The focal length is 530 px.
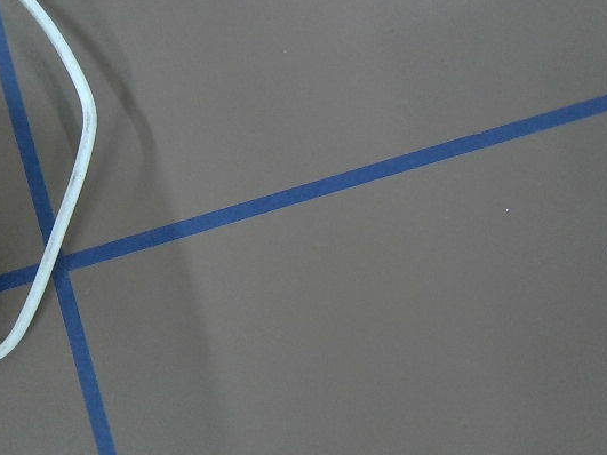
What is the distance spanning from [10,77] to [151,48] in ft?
0.290

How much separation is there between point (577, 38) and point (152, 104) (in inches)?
10.49

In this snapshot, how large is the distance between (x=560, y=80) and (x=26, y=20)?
1.092 ft

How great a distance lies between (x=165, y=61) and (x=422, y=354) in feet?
0.778

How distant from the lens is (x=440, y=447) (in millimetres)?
315

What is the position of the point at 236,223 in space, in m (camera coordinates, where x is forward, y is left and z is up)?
(0.321, 0.041, 0.002)

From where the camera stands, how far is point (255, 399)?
0.316 meters

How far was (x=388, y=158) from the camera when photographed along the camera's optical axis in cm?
32.3

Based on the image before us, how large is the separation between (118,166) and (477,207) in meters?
0.219

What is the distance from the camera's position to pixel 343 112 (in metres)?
0.324

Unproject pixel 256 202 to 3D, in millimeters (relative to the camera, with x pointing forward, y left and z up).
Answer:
(321, 28, 15)

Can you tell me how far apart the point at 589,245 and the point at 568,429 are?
110 mm

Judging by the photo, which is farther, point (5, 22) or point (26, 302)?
point (5, 22)

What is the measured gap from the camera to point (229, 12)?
32.7cm

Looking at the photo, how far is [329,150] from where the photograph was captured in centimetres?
32.3

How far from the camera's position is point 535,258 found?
321mm

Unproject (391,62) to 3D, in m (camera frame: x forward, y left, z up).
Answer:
(0.326, -0.054, 0.102)

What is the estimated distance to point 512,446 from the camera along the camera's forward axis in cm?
31.5

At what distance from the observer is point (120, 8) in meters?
0.326
